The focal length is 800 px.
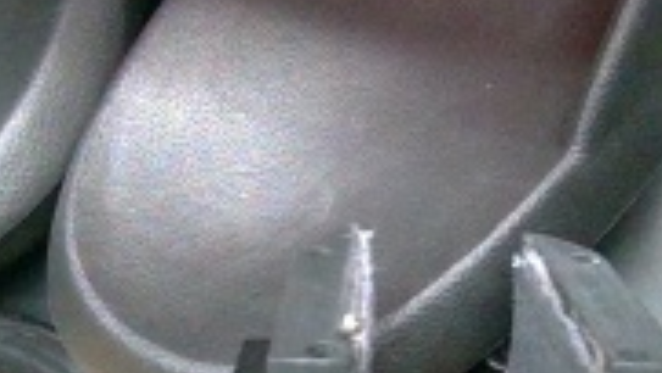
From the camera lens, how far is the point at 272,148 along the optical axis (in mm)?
147

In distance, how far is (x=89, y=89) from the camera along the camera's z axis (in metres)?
0.16

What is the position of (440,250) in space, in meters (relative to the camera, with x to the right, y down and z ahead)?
(0.017, 0.010, 0.124)

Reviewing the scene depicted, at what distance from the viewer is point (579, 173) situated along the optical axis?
124mm

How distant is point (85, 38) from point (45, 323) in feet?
0.18

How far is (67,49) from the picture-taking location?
0.508 feet

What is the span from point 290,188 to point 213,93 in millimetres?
28

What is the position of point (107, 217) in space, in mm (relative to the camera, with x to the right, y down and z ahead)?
(-39, 6, 141)

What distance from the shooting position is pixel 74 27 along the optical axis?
15.7 cm

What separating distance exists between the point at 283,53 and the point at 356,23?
0.01 m

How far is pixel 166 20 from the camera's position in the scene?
168 millimetres

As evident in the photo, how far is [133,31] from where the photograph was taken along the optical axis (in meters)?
0.17

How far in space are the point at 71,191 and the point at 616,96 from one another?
9.5cm

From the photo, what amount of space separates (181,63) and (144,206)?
33 mm

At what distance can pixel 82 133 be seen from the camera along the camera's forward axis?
0.15 meters

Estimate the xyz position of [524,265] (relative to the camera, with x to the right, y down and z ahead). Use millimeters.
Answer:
(23, 9, 94)

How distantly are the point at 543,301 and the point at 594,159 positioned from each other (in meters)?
0.04

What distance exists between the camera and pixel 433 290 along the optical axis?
0.12 m
